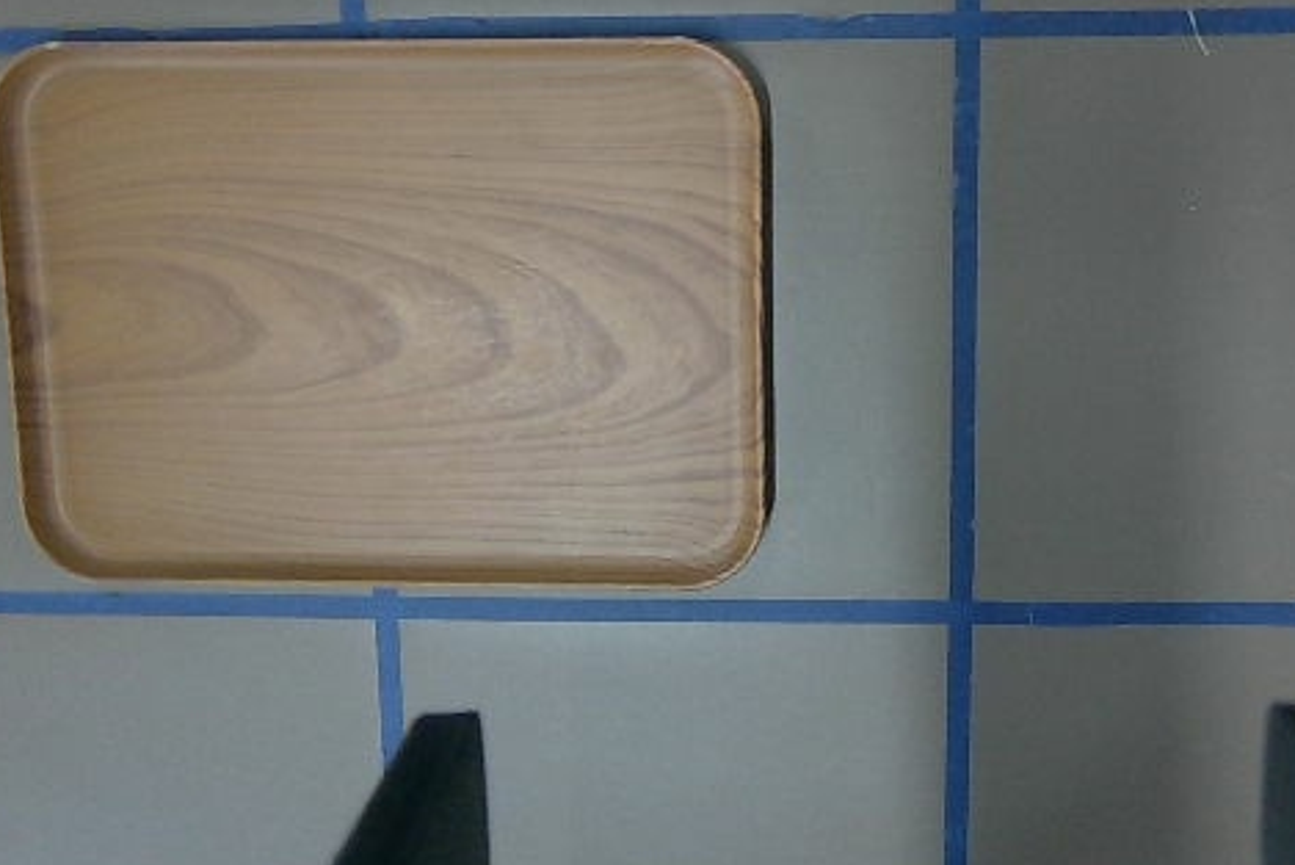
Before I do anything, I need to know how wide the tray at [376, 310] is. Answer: ~31.4 centimeters
